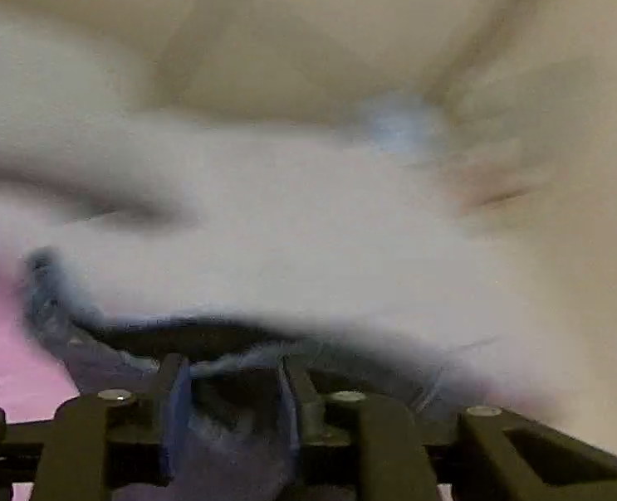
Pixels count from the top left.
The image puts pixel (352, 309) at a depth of 92.8 centimetres.
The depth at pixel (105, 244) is 81.0 centimetres.
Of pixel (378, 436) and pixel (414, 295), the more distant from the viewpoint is pixel (414, 295).
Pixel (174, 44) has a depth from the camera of 176.5 centimetres.
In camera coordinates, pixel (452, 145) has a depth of 174.8 centimetres.
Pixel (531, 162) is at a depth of 155.4 centimetres.
